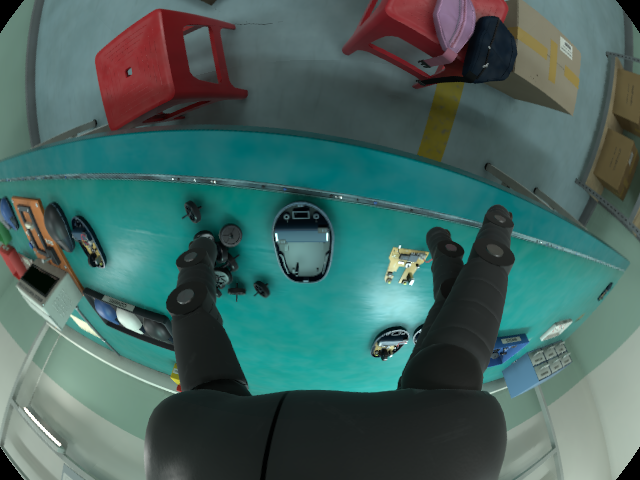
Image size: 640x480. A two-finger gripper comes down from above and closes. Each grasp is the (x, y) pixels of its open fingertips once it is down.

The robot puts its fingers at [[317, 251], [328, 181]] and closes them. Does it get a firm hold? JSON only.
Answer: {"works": true}

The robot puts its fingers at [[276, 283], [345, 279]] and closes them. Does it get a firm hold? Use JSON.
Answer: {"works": false, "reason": "slips"}

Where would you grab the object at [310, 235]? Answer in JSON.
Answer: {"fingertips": [[265, 244], [343, 243]]}

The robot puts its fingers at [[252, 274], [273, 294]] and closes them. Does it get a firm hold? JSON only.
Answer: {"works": true}

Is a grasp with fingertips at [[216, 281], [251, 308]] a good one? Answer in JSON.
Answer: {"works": false, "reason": "misses"}

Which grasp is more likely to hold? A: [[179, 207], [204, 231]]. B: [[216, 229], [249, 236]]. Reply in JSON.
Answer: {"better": "B", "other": "misses"}

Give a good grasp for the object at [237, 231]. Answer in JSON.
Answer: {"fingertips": [[214, 220], [251, 241]]}

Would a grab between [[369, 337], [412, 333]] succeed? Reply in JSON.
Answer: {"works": true}

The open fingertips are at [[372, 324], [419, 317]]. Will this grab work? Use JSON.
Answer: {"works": false, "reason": "misses"}

